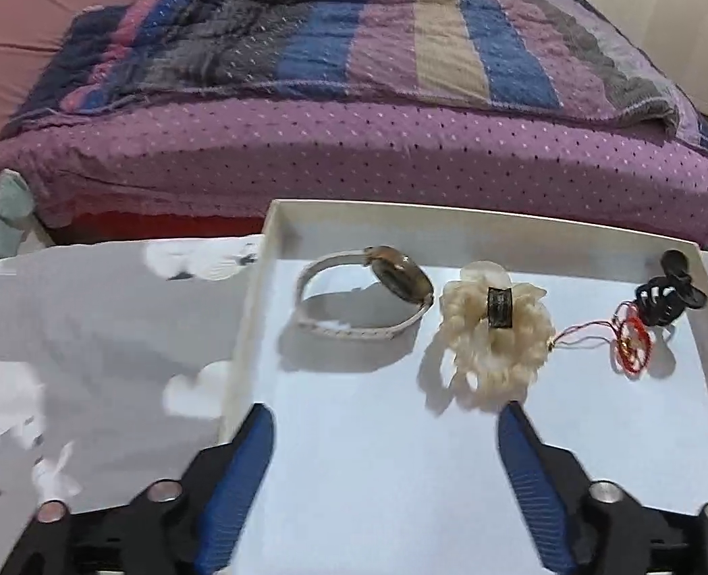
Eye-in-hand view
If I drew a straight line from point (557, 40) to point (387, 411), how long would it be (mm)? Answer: 1278mm
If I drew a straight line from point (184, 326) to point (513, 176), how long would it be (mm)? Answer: 789mm
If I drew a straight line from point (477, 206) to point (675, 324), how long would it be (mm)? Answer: 704mm
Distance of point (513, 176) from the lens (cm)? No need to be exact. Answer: 84cm
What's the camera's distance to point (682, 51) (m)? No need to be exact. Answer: 1.53m
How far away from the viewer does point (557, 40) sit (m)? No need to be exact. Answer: 1.00m
